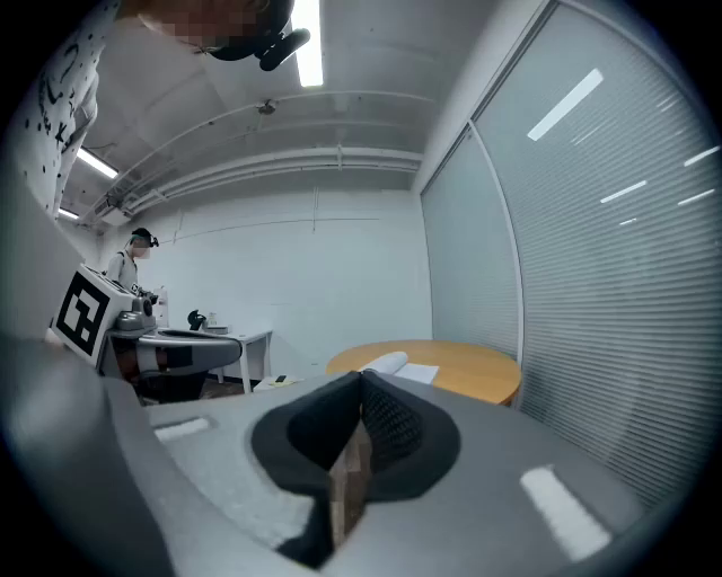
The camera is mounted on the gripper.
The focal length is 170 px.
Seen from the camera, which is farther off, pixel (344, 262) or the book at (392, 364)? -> pixel (344, 262)
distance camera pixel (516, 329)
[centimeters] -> 77.3 cm
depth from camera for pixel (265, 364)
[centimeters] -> 195.4 cm
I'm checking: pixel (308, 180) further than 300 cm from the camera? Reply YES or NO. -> NO
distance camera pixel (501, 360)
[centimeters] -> 71.2 cm
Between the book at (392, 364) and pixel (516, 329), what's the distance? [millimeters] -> 774 mm
